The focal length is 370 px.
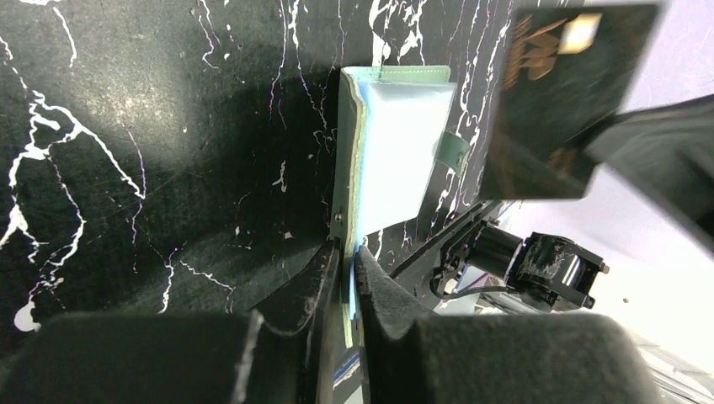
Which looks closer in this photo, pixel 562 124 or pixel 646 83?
pixel 562 124

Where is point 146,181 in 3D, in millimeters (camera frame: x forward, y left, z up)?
(120, 68, 8)

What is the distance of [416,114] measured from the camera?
211 mm

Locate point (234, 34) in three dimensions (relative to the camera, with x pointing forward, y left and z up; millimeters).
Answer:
(125, 40, 60)

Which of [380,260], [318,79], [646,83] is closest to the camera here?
[318,79]

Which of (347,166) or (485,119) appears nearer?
(347,166)

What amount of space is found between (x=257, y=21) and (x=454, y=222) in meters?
0.347

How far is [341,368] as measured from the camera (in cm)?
31.2

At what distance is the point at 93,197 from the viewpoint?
10.9cm

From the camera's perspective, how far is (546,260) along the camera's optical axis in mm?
432

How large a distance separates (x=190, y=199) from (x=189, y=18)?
6.1 cm

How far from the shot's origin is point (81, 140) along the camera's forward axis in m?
0.101

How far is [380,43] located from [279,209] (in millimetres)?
101

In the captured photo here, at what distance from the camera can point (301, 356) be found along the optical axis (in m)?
0.056

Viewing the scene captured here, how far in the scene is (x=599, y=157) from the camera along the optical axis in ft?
0.512

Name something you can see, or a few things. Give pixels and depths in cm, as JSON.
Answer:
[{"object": "card", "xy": [560, 93], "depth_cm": 14.6}]

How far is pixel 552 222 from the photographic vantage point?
2.251 feet

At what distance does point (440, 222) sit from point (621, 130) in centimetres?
24.2
